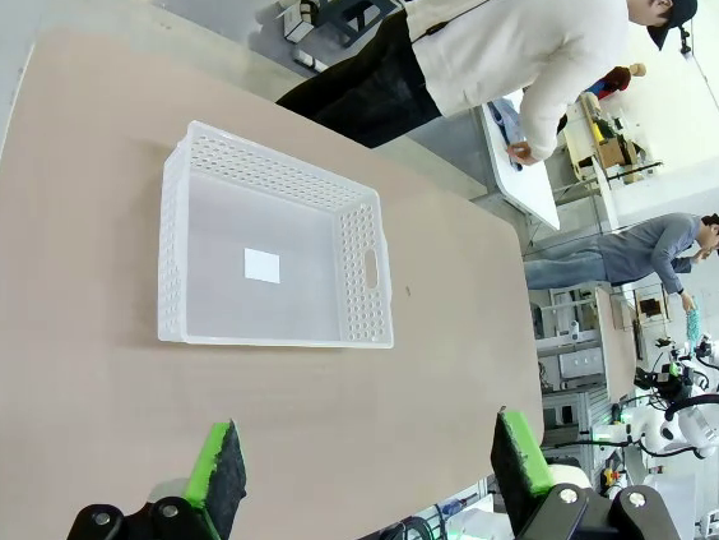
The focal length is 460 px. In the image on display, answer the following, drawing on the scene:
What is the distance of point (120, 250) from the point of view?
39.9 centimetres

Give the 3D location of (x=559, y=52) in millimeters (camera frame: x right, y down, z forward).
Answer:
(429, -469, 857)

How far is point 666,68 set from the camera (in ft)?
10.514

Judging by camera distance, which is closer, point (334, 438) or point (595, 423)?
point (334, 438)

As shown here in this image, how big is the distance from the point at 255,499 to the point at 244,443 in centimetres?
6.4

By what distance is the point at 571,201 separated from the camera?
10.873 ft

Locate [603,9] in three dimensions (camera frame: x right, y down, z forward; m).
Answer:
(0.500, -0.538, 0.750)

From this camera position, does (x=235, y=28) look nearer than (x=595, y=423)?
Yes

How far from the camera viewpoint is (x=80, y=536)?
0.083 m

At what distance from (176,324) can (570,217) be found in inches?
134.10

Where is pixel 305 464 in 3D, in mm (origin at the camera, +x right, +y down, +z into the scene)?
(-63, 225, 503)

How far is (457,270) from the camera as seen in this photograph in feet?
2.891

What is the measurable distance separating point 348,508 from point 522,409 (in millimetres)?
596

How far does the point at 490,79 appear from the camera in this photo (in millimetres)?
965

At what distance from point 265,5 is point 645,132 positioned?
319.8 cm

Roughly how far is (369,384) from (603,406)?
2.226 m

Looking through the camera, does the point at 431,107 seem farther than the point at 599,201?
No

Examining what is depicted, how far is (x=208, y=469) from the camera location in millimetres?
118

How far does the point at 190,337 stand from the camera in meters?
0.364

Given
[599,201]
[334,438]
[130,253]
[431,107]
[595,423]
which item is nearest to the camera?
[130,253]

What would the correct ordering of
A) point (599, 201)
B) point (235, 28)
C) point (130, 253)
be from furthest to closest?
point (599, 201) → point (235, 28) → point (130, 253)

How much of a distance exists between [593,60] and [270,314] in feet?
2.709

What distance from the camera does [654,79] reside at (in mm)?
3287
